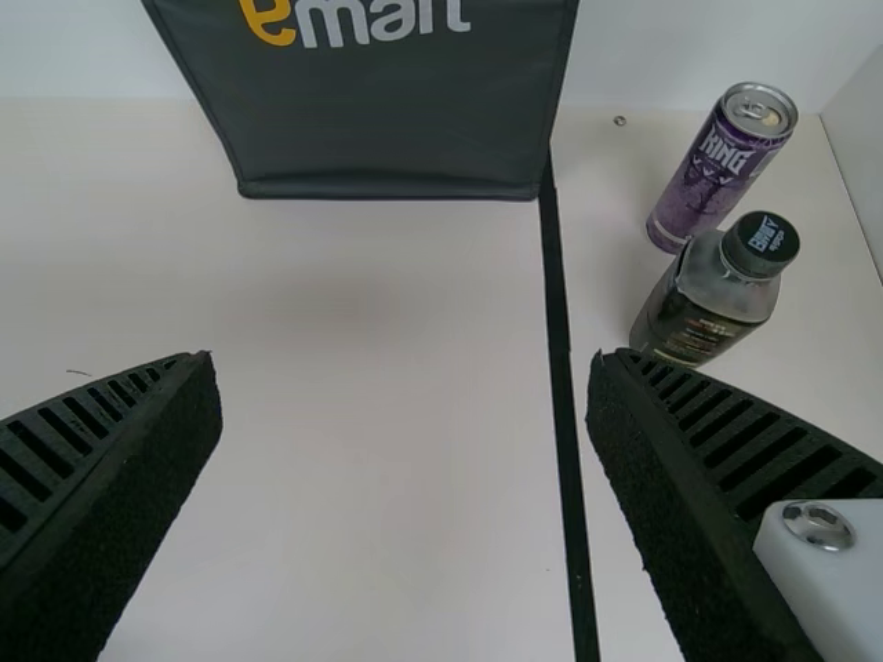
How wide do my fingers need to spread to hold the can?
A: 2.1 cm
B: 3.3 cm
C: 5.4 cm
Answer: C: 5.4 cm
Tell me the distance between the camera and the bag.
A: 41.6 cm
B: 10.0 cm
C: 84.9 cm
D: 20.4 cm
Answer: A: 41.6 cm
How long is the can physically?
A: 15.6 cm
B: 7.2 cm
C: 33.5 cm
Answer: A: 15.6 cm
